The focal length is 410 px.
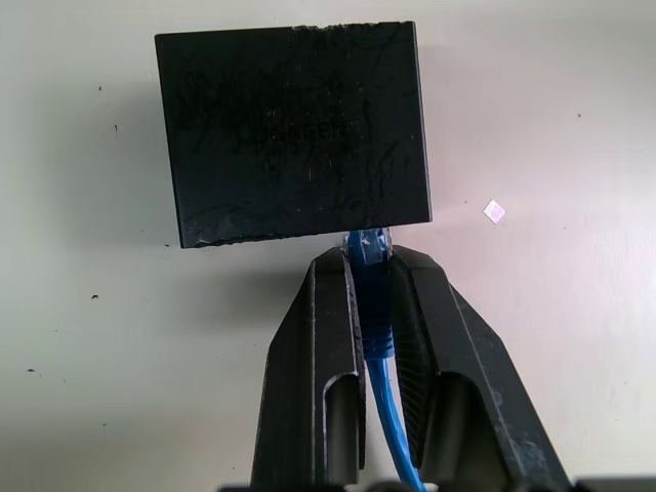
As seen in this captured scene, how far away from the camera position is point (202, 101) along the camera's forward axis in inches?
3.09

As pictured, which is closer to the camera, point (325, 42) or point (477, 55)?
point (325, 42)

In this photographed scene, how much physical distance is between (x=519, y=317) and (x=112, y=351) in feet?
0.365

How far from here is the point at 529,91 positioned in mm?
113

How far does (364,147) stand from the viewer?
0.079 m

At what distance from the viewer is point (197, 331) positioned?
10.2cm

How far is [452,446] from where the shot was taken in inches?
2.55

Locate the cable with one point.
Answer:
(380, 378)

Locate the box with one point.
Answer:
(296, 132)

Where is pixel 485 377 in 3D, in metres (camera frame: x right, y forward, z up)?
(0.025, 0.061, -0.020)

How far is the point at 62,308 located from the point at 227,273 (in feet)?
0.138

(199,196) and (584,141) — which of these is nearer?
(199,196)

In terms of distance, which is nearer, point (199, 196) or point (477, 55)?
point (199, 196)

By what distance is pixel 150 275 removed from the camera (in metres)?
0.101

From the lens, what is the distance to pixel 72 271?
100mm

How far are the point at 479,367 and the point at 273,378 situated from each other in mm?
32

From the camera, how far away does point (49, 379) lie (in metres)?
0.101

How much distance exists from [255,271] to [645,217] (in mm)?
115

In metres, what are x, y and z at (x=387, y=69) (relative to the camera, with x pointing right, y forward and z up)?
(0.013, 0.080, 0.035)
